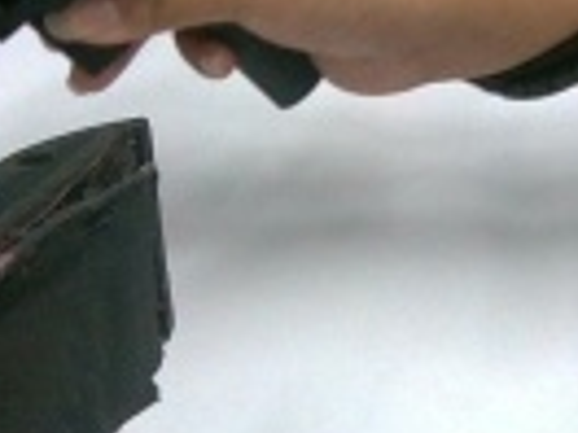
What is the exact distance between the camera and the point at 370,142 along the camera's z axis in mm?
445

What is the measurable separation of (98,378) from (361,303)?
0.878ft

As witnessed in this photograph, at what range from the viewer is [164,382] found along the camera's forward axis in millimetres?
337

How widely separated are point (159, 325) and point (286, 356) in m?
0.24

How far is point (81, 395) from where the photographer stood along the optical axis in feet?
0.29

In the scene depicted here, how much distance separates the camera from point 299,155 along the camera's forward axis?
0.44 metres

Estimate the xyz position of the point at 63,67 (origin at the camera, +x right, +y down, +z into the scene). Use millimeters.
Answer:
(-114, -80, 540)

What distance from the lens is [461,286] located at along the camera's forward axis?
354mm

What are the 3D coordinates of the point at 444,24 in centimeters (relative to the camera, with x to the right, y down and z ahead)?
(4.9, -6.1, 29.7)

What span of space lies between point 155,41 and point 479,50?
293 mm

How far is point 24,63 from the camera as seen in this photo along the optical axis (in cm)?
55.2

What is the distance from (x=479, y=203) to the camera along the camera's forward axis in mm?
395

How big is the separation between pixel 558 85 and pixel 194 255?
0.16 meters

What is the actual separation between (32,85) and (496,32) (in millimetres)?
302

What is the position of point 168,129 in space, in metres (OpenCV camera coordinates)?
(-0.054, -0.042, 0.476)

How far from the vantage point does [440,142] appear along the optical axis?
17.20 inches

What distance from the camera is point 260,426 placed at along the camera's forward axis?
314mm
